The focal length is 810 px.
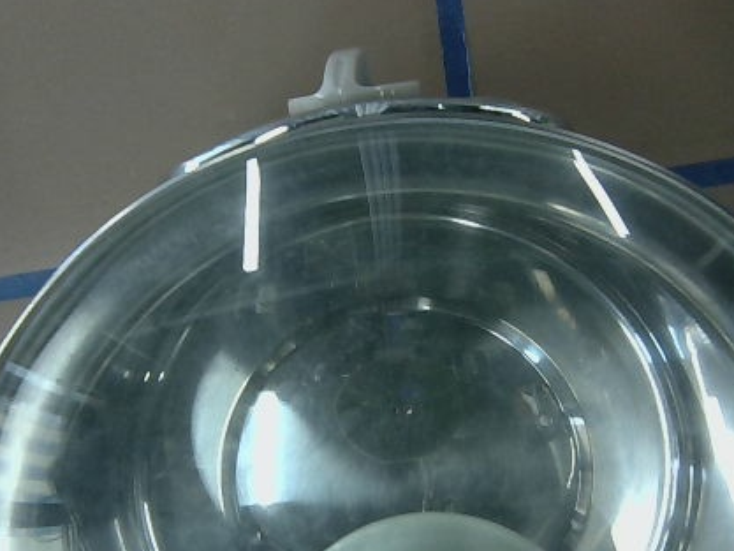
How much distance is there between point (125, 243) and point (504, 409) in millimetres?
133

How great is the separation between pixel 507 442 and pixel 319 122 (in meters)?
0.127

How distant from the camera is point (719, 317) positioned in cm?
20.5

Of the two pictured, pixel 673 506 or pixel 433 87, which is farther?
pixel 433 87

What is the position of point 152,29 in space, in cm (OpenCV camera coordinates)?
(-8.4, -9.6, 32.4)

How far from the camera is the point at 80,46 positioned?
0.326 meters

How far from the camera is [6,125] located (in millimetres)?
329

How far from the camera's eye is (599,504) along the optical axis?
260 millimetres

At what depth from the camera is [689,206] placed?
0.637 feet

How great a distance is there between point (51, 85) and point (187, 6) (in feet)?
0.205

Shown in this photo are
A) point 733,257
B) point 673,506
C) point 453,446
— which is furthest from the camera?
point 453,446

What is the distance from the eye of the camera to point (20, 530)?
0.206 m

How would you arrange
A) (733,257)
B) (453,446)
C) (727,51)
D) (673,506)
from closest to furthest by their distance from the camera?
(733,257) < (673,506) < (453,446) < (727,51)

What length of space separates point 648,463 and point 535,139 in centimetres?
11.4

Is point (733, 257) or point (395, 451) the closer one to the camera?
point (733, 257)

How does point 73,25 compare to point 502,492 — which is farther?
point 73,25

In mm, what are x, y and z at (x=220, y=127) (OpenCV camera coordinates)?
(-58, -59, 328)

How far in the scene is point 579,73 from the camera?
1.058 feet

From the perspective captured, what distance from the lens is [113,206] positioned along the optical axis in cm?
33.2

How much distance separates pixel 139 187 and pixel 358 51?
102 mm

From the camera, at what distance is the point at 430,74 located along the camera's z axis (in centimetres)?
32.4

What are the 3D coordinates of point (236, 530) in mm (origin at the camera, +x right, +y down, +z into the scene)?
(-43, 84, 264)

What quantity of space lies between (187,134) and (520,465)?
0.182 meters
